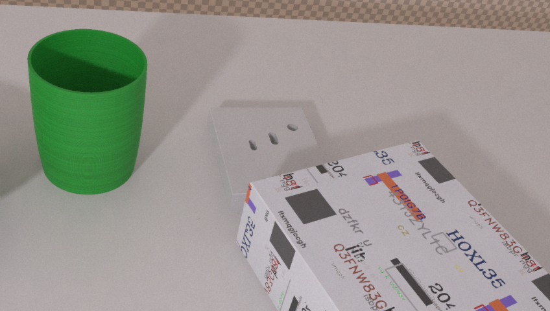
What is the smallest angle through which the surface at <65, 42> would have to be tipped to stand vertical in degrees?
about 0°
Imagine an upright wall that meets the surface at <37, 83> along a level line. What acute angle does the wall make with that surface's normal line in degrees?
about 90°
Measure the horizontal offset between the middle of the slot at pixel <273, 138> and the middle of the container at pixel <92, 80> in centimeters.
about 12cm
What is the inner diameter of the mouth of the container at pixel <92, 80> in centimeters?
about 6cm
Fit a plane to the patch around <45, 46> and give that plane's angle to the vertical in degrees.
about 0°
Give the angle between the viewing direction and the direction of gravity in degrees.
about 50°
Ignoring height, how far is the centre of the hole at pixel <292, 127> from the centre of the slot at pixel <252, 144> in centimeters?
about 4cm
